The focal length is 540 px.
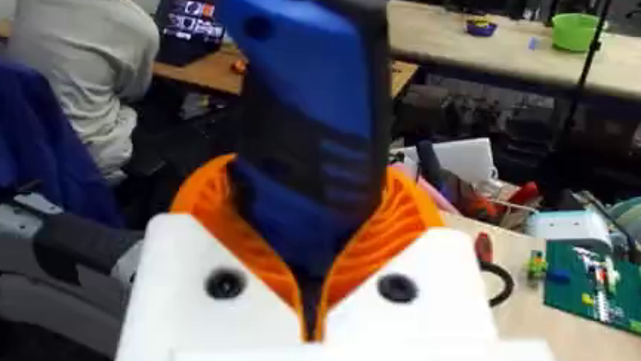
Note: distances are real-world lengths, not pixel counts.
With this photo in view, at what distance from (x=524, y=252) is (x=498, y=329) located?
0.631 feet

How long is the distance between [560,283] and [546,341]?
123mm

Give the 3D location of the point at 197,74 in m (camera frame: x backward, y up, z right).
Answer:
(-1.693, 0.339, -0.393)

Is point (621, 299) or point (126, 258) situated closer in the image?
point (126, 258)

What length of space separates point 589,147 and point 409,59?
2.830ft

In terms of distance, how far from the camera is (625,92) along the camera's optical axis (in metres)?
1.991

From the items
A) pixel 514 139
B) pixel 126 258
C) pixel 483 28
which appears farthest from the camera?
pixel 514 139

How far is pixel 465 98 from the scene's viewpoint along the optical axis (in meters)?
3.074

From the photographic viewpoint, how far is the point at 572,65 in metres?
2.175

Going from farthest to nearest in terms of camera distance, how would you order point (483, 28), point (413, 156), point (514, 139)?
1. point (514, 139)
2. point (483, 28)
3. point (413, 156)

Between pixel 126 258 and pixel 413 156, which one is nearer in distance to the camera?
pixel 126 258

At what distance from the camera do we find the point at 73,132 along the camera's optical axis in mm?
1257

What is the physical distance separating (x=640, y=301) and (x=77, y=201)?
1.209 meters

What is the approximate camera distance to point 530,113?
9.844ft

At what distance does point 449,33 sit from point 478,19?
24.1 cm

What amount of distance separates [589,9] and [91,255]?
304.0 centimetres

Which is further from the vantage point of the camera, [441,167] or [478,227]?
[441,167]

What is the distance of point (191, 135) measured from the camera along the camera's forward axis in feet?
3.669

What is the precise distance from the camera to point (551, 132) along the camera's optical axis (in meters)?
2.775

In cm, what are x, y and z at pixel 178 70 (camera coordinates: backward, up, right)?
(-170.9, 35.7, -46.0)

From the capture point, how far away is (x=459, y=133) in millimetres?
2951

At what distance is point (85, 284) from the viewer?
0.460 meters

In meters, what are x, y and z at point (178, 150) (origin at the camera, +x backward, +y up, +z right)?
(-1.064, 0.061, -0.283)
